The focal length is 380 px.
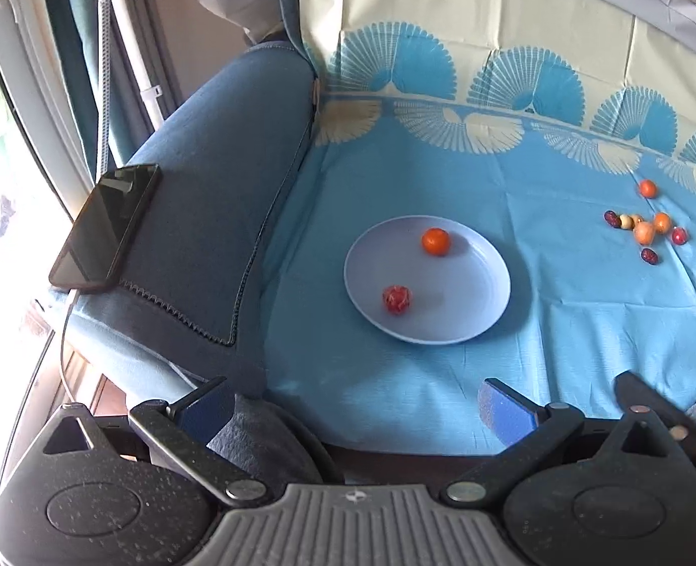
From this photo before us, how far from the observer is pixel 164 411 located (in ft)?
0.301

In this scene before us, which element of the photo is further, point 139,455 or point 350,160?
point 350,160

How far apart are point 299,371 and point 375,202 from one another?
0.280m

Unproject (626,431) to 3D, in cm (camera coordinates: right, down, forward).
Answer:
(6.9, 3.7, 6.9)

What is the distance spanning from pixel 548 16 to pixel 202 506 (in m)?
0.844

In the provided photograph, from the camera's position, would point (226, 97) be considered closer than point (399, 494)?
No

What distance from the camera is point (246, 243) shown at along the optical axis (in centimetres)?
41.2

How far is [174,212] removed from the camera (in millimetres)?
328

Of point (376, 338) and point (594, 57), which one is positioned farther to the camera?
point (594, 57)

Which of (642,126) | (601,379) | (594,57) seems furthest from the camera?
(642,126)

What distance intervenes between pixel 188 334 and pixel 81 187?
0.972 meters

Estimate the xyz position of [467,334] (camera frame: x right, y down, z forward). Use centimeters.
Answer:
(12.7, 5.5, 38.2)

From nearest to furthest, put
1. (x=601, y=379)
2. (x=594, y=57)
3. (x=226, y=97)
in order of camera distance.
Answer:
(x=601, y=379) < (x=226, y=97) < (x=594, y=57)

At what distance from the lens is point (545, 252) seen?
1.528ft

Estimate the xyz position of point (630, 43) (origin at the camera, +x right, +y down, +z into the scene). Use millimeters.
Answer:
(592, -516, 498)

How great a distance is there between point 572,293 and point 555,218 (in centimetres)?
14.5

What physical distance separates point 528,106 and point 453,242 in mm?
440

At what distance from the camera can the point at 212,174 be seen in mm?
380

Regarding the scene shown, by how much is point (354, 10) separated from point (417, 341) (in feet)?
2.031

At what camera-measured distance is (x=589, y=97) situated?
0.608 metres

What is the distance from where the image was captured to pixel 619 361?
351 millimetres

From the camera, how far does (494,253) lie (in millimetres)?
439

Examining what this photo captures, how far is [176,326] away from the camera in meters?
0.284
